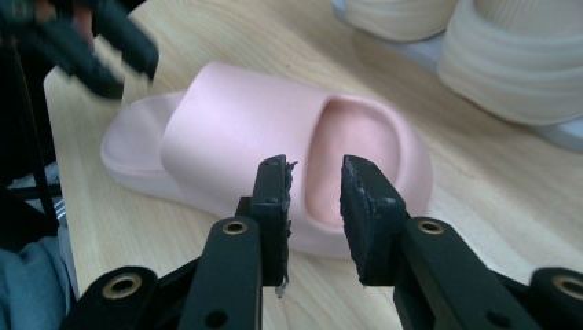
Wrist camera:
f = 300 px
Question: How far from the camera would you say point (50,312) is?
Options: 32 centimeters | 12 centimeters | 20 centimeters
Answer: 20 centimeters

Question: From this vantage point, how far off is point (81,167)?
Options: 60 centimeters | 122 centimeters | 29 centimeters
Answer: 29 centimeters

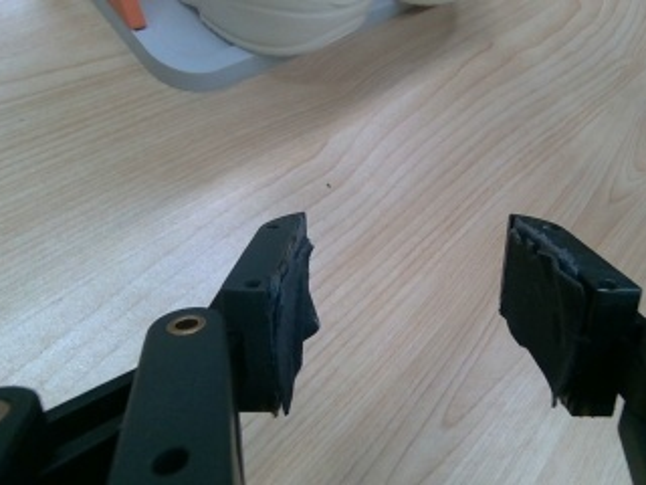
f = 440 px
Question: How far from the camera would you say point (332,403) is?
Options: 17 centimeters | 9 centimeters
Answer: 17 centimeters

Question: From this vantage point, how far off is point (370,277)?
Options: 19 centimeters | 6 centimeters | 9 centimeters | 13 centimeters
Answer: 19 centimeters

